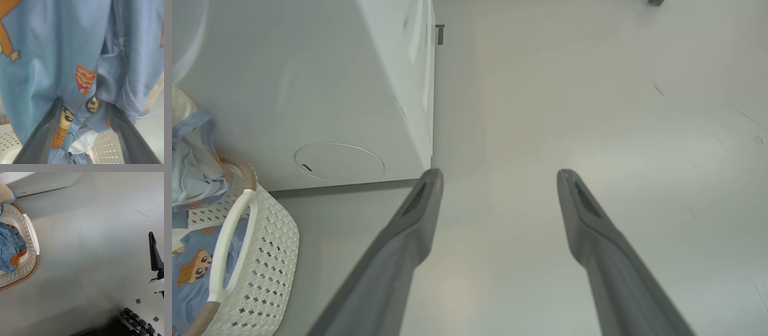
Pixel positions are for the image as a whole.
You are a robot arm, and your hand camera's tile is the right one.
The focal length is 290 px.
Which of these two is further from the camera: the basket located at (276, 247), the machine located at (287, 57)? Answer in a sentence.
From the camera's viewpoint, the farther of the basket located at (276, 247) and the machine located at (287, 57) is the basket.
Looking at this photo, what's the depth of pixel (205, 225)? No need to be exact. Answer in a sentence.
The distance from the camera to pixel (205, 225) comes out to 449 mm.
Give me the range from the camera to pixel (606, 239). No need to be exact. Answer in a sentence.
Along the camera's viewing axis, pixel (606, 239) is 77 mm out.
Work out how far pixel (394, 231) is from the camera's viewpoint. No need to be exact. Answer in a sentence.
The distance between the lens and pixel (394, 231) is 82 mm.
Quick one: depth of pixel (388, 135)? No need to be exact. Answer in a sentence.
The range from the camera to pixel (388, 135) is 364 mm.
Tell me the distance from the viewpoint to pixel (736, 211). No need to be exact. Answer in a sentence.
The photo places pixel (736, 211) at a depth of 422 mm.
